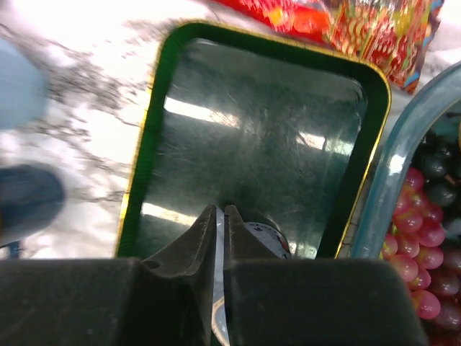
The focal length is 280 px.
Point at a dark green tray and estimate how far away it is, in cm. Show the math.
Position in the image: (264, 125)
Edges: (141, 132), (361, 186)
Size in pixels = sqrt((361 - 141)^2 + (186 - 132)^2) = 227 px
Actual size ≈ 18.2 cm
Distance from the camera = focal length * actual size / size in pixels = 280 * 18.2 / 227 = 22.4 cm
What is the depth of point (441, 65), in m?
0.221
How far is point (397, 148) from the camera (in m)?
0.156
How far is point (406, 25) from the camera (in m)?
0.191
